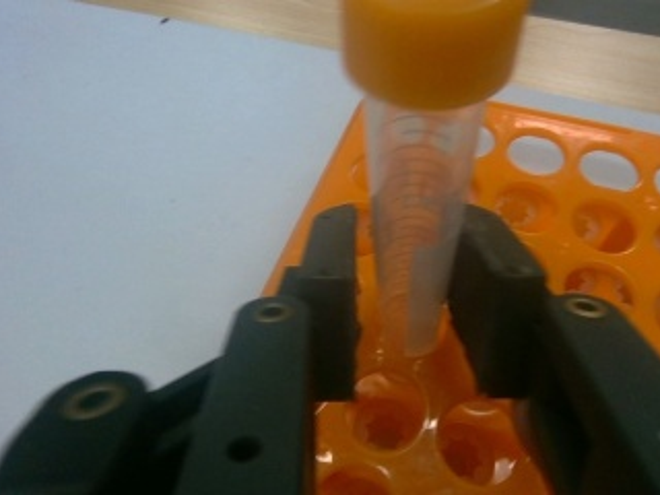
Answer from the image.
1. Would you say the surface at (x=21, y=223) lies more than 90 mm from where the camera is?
yes
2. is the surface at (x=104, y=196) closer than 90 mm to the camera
no
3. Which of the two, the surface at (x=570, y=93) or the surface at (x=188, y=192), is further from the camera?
surface at (x=570, y=93)
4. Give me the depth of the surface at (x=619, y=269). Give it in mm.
115
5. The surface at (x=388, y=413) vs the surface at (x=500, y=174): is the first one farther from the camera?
no
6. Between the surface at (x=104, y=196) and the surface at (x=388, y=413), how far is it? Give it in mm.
170
